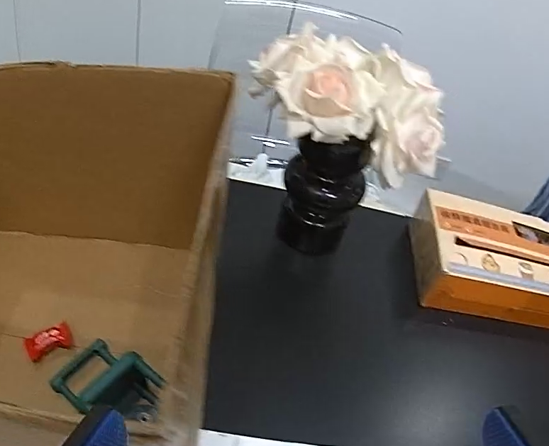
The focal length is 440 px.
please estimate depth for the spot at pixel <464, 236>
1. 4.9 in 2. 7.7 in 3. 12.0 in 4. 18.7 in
4.
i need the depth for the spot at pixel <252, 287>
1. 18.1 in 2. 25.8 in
1.
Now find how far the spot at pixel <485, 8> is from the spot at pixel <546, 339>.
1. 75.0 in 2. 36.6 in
2.
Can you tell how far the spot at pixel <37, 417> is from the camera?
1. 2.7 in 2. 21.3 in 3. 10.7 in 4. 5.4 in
4.
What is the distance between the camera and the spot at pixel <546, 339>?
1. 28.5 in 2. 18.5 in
2.
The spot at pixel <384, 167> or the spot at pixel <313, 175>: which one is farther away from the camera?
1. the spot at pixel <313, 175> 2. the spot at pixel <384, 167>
1.
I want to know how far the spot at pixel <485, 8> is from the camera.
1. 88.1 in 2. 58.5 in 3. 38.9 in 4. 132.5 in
3.
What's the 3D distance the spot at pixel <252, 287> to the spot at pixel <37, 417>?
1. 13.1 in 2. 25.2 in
1.
